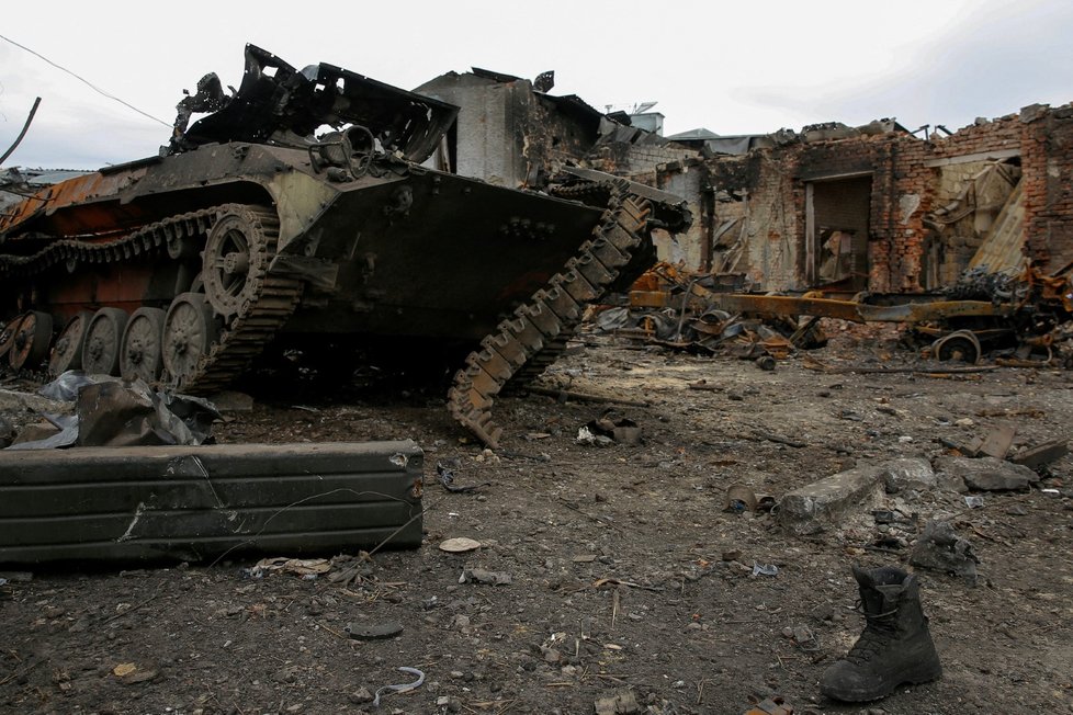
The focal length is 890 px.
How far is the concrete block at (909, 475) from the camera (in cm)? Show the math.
Edge pixels: (884, 475), (935, 475)
True size ≈ 26.7 cm
Size in pixels = 935 - 884 = 51 px
Depth = focal length * true size / size in pixels = 890 * 26.7 / 51 = 465.9 cm
